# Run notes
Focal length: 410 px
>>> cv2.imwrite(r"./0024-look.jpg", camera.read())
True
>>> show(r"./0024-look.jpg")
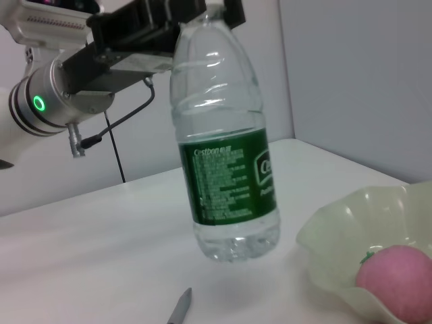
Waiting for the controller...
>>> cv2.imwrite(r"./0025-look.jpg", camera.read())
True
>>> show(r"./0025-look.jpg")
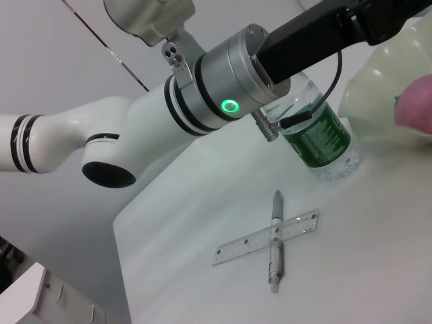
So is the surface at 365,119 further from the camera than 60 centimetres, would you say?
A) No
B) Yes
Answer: A) No
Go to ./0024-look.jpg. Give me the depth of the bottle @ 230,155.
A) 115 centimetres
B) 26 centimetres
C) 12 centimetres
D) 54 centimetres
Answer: B) 26 centimetres
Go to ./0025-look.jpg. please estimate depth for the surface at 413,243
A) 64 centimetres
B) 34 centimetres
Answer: B) 34 centimetres
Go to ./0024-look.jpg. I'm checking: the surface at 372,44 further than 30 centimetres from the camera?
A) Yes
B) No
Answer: A) Yes
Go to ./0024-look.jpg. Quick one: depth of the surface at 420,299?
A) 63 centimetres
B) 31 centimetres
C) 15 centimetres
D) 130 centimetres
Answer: B) 31 centimetres
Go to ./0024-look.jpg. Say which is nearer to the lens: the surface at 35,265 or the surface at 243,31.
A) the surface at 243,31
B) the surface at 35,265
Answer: B) the surface at 35,265
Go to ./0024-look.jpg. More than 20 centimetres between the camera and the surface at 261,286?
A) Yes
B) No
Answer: A) Yes
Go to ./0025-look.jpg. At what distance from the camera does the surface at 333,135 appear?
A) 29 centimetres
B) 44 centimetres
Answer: B) 44 centimetres
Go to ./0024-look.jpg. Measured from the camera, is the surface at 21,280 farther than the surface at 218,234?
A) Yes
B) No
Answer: A) Yes
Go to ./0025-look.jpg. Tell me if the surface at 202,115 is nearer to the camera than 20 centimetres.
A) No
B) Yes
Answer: A) No
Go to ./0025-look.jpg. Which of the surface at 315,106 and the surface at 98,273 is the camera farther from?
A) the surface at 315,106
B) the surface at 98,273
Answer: B) the surface at 98,273
